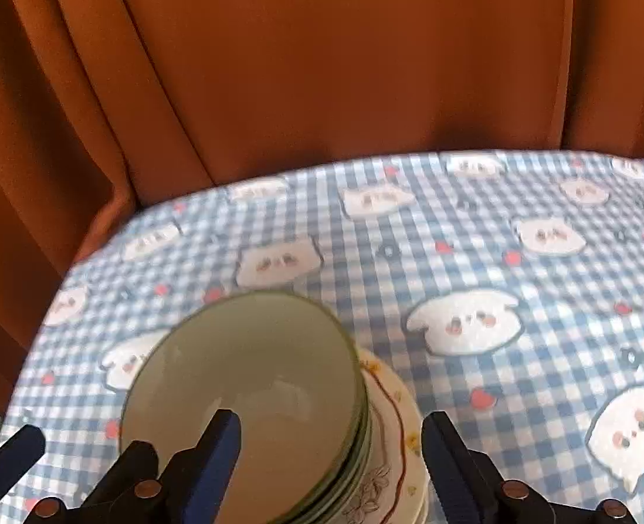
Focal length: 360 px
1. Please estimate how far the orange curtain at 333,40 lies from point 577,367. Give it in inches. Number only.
18.4
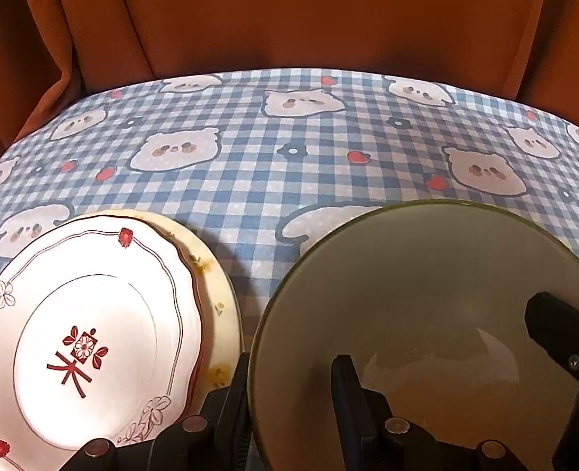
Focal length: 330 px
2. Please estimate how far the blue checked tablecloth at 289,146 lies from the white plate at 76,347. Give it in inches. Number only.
10.0
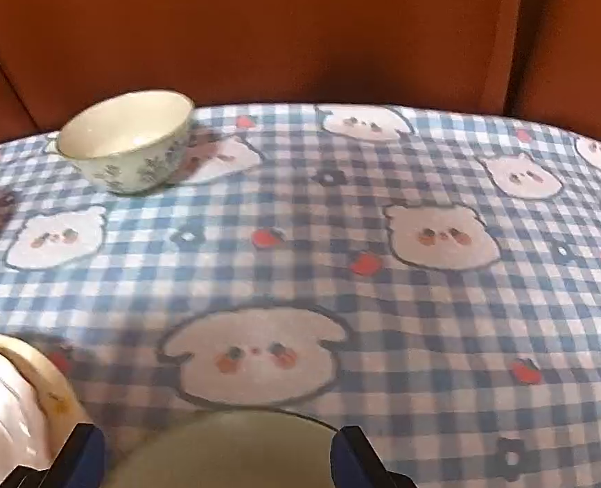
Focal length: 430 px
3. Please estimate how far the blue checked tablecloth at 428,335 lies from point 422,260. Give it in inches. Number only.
2.7
